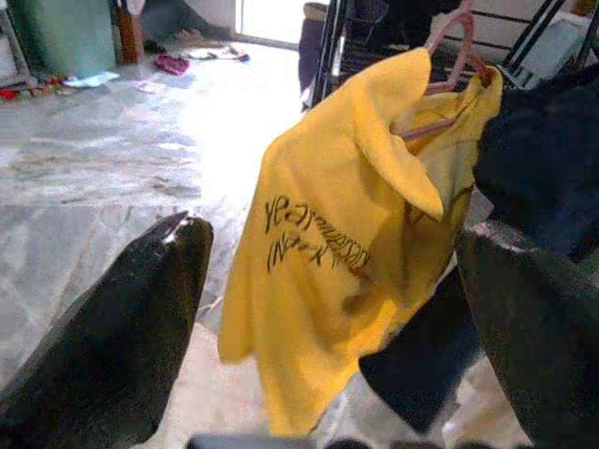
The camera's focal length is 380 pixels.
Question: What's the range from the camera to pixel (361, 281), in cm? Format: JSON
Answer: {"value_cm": 37.0}

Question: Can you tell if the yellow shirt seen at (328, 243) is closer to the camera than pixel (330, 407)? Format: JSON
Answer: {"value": true}

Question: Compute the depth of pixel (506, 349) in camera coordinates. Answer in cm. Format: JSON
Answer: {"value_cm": 8.0}

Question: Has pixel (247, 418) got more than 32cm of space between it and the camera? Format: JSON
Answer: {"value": true}

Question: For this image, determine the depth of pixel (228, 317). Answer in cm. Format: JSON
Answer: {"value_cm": 35.2}

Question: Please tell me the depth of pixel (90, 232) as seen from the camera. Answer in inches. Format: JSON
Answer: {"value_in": 44.4}

